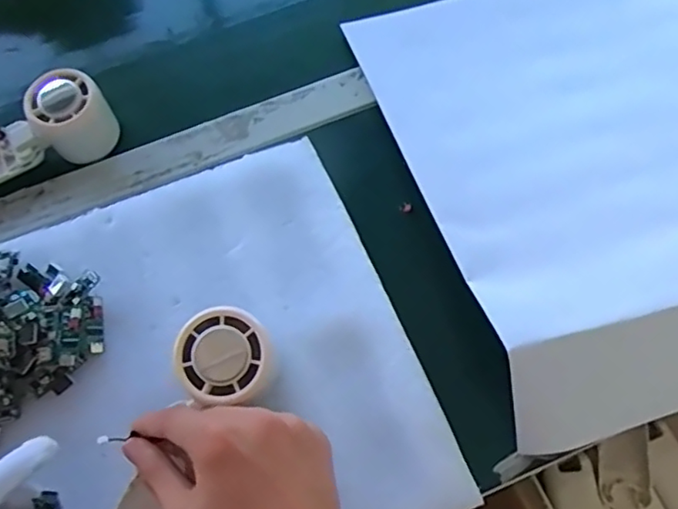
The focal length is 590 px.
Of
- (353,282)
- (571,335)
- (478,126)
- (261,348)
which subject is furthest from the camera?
(478,126)

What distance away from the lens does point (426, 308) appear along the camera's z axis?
1.504 feet

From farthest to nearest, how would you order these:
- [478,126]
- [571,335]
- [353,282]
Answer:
[478,126] → [353,282] → [571,335]

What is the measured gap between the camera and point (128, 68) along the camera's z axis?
4.370 feet

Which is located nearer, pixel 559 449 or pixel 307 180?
pixel 559 449

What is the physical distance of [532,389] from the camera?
375 millimetres

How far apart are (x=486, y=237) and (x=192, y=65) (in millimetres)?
1180

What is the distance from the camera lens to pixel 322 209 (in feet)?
1.405

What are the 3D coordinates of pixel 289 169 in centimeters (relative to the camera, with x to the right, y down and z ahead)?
(-3.7, -6.3, 43.6)

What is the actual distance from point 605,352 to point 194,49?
49.06 inches

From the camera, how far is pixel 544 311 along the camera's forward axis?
14.85 inches

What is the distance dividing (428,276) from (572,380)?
0.127 metres

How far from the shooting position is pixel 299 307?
15.74 inches

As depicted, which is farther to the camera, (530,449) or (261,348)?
(530,449)

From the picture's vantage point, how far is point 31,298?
0.381m

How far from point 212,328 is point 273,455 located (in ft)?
0.277

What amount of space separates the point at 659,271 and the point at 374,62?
266 millimetres

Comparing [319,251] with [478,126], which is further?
[478,126]

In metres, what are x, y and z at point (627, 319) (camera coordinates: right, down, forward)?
(0.175, 0.039, 0.369)

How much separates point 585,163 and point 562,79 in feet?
0.276

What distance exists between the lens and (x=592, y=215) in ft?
1.401

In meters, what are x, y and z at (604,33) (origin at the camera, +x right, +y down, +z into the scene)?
(0.220, -0.184, 0.505)

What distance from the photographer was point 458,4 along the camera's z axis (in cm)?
51.5
